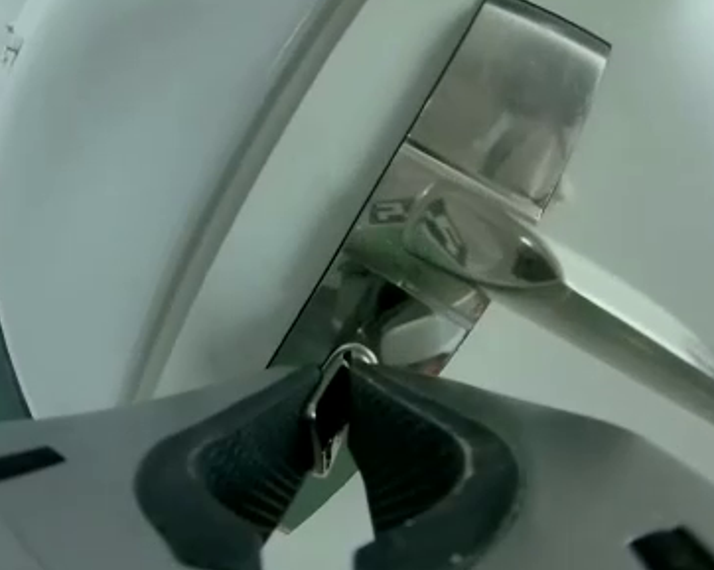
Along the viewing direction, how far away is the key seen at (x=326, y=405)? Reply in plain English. Measured from the camera, the key seen at (x=326, y=405) is 10.9 cm away.
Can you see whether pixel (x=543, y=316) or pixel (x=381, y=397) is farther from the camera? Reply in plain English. Of pixel (x=543, y=316) and pixel (x=381, y=397), the more distant from the viewpoint is pixel (x=543, y=316).
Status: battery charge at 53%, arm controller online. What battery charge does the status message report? 53%
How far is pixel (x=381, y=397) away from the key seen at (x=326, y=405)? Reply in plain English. The segment joining pixel (x=381, y=397) and the key seen at (x=326, y=405) has a length of 2.6 cm.
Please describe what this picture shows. A gripper with two ridged fingers holds a small metal item in front of a shiny metal plate with a lever handle, mounted on a pale surface.
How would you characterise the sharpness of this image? The image is somewhat soft and lacks fine detail.
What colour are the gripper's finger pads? The finger pads are very dark, close to black.
